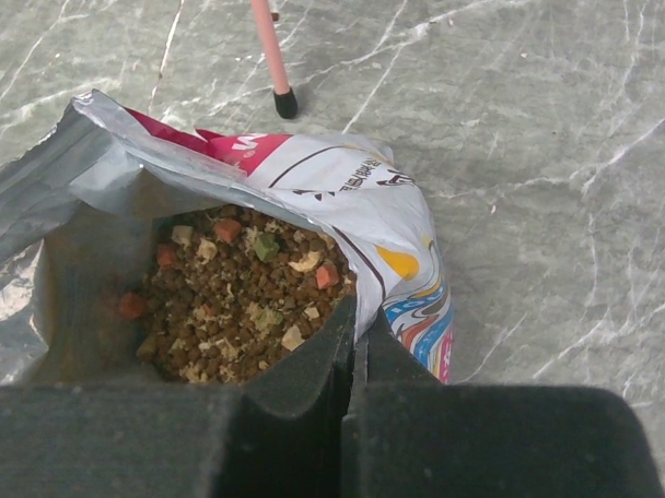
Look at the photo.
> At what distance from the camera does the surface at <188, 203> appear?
~0.214 meters
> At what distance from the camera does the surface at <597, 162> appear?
~0.421 meters
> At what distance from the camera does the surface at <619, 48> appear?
~0.428 meters
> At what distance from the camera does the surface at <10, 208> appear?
~0.196 meters
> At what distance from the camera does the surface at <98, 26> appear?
~0.476 meters
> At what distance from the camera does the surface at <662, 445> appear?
~0.395 meters
